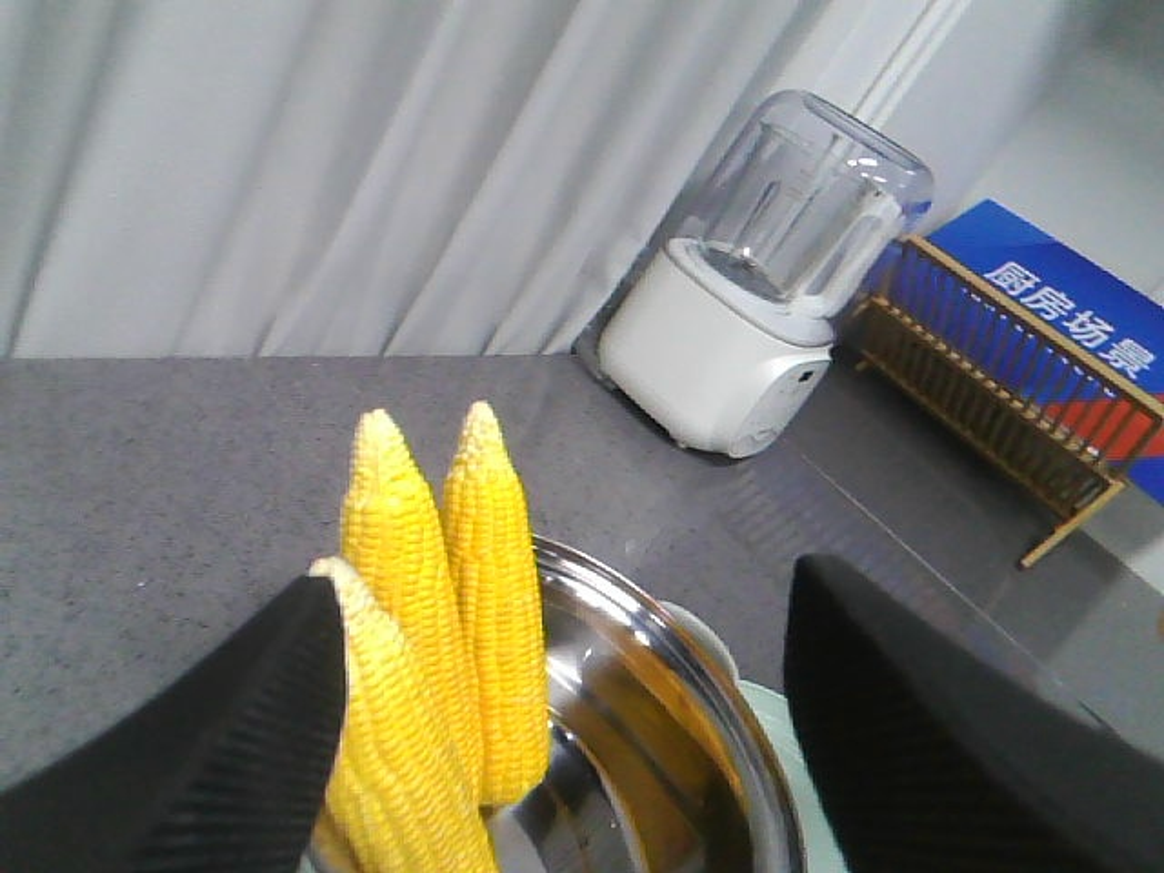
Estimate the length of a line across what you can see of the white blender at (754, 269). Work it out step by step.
Physical size ~ 20.8 cm
Edge pixels: (683, 220), (832, 324)
Size in pixels = sqrt((832 - 683)**2 + (324 - 220)**2) = 182 px
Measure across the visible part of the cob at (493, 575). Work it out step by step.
Physical size ~ 17.4 cm
Edge pixels: (470, 409), (525, 794)
Size in pixels = sqrt((525 - 470)**2 + (794 - 409)**2) = 389 px
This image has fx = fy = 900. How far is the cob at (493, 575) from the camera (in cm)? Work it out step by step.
Distance = focal length * physical size / size in pixels = 900 * 17.4 / 389 = 40.3 cm
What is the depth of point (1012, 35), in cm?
123.3
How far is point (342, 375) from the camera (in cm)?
77.2
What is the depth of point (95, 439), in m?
0.566
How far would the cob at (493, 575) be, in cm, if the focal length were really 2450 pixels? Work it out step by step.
Distance = focal length * physical size / size in pixels = 2450 * 17.4 / 389 = 109.6 cm
